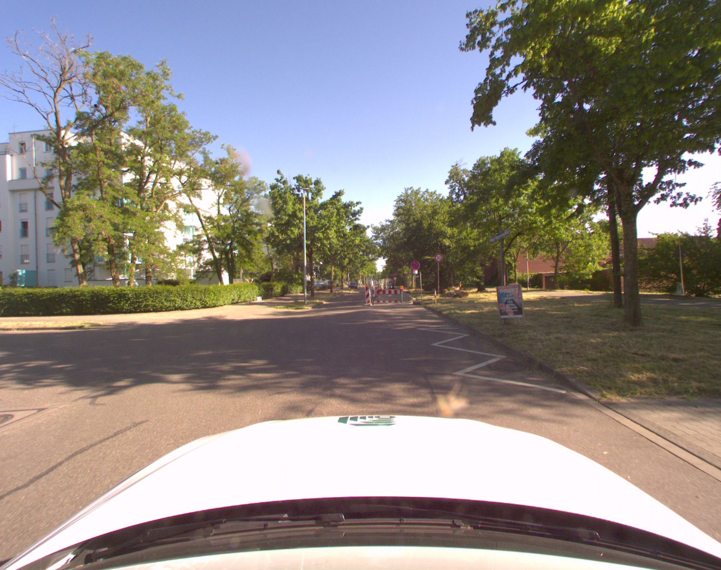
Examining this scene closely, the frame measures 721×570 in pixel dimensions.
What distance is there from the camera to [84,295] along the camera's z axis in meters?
20.8

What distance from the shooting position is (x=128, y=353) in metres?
8.94

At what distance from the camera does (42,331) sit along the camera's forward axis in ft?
49.2

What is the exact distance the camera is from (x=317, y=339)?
978 cm

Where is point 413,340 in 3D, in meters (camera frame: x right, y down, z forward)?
(1.36, 1.42, 9.15)

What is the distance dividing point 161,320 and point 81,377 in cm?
1234

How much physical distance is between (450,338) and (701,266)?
2286 centimetres

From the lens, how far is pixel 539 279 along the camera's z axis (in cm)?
4624

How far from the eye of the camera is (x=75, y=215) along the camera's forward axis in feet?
69.9

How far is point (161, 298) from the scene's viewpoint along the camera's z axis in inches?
834

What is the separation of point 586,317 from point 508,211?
1286 cm

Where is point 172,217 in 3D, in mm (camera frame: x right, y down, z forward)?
(-13483, -4787, 25249)

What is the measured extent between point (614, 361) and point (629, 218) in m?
4.28

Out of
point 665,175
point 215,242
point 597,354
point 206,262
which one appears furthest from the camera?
point 206,262

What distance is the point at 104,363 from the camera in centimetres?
781

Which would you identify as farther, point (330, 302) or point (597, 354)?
point (330, 302)

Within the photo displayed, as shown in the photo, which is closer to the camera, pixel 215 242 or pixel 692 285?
pixel 692 285

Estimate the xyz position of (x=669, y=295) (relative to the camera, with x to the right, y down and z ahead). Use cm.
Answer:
(1728, 55, 1966)

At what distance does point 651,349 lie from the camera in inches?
247

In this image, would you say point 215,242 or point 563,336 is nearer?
point 563,336

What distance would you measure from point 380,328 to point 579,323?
5626 millimetres

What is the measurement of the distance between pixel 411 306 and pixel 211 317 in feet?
37.6

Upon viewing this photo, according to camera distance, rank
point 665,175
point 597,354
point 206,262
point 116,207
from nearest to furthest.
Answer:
point 597,354 < point 665,175 < point 116,207 < point 206,262
